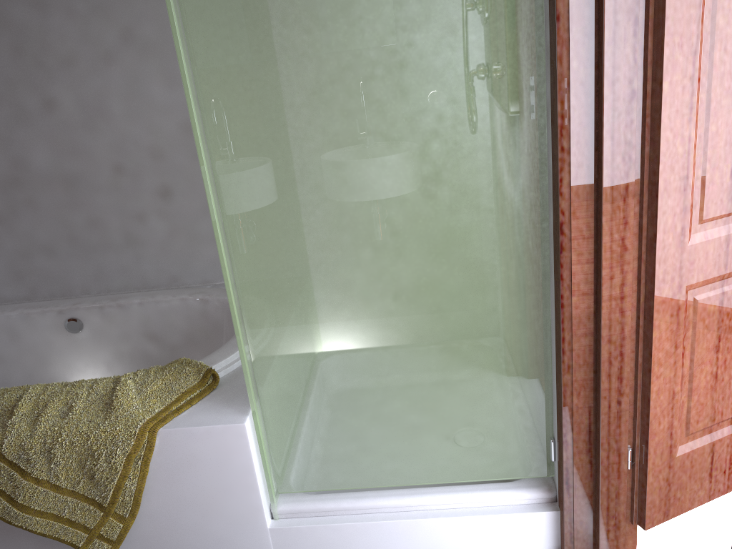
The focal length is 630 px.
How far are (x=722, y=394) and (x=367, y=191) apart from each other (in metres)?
0.95

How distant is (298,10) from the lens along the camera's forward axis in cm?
128

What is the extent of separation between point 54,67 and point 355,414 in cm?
172

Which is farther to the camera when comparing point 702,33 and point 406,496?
point 406,496

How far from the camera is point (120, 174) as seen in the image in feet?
8.00

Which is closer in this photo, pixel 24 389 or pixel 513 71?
pixel 513 71

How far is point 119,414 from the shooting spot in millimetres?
1606

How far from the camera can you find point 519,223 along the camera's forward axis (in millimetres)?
1411

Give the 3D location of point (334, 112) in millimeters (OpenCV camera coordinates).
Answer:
(-68, -345, 1349)

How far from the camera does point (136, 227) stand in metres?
2.51

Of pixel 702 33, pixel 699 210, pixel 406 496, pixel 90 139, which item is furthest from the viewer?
pixel 90 139

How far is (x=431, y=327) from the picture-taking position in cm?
151

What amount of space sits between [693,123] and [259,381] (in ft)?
3.66

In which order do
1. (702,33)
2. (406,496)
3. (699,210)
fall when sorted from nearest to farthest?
1. (702,33)
2. (699,210)
3. (406,496)

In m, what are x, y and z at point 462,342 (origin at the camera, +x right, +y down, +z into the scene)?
(0.23, 0.16, 1.52)

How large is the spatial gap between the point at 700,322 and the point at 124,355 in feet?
6.60

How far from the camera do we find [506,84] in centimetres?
131

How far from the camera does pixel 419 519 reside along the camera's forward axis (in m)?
1.64

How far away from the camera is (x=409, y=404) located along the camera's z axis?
159 centimetres

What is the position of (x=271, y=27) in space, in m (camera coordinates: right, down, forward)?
(-0.19, -0.50, 1.30)

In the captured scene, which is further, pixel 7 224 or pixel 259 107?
pixel 7 224

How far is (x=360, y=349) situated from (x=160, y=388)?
569mm

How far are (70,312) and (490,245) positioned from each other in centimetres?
175
